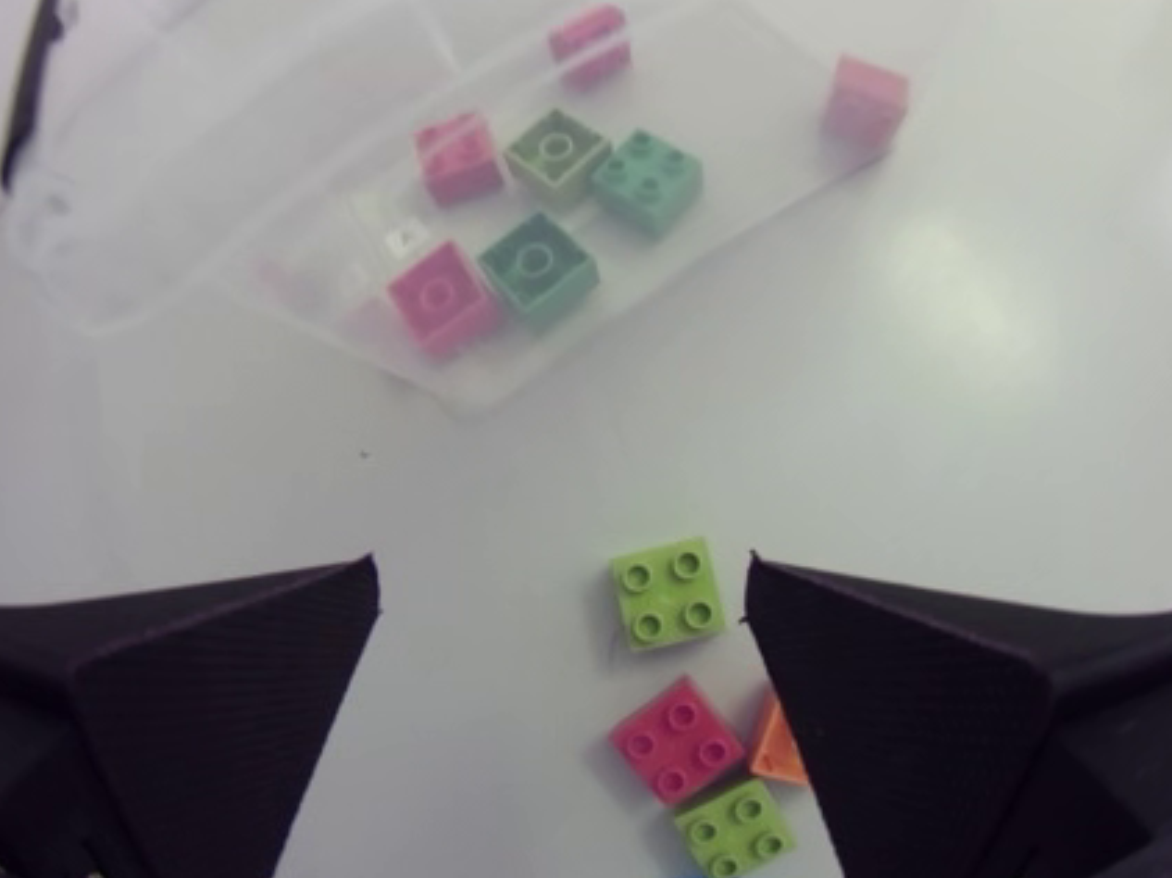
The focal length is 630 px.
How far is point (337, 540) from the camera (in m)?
0.234
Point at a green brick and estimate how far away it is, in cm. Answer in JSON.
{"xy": [670, 601], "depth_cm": 18.9}
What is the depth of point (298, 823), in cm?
20.4
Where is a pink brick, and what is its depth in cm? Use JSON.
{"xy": [676, 740], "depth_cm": 17.6}
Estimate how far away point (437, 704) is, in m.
0.210
